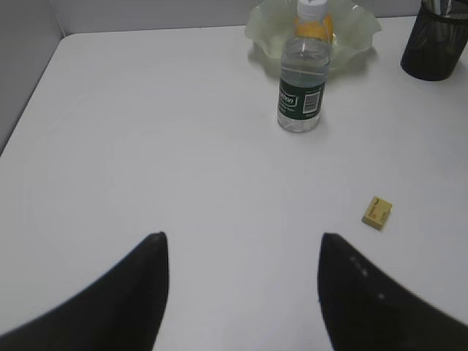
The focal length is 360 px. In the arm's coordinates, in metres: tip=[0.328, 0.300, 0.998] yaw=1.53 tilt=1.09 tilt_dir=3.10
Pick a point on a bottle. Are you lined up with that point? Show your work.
Bottle: at (301, 83)
Spot straight below the gripper: below the image
Gap right in the image ~ 0.077 m
Gap up in the image ~ 0.305 m
Image right, in the arm's axes = (cos(yaw), sin(yaw)) = (cos(1.53), sin(1.53)) = (0.041, 0.999)
Image up, in the arm's axes = (-sin(yaw), cos(yaw)) = (-0.999, 0.041)
Move = gap right * image right + gap up * image up = 0.077 * (0.041, 0.999) + 0.305 * (-0.999, 0.041) = (-0.302, 0.089) m
New position = tip + move = (0.328, 0.300) + (-0.302, 0.089) = (0.026, 0.389) m
Length of the move = sqrt((-0.302)**2 + 0.089**2) = 0.315 m
Lined up (within 0.02 m)? 0.315 >= 0.02, so no
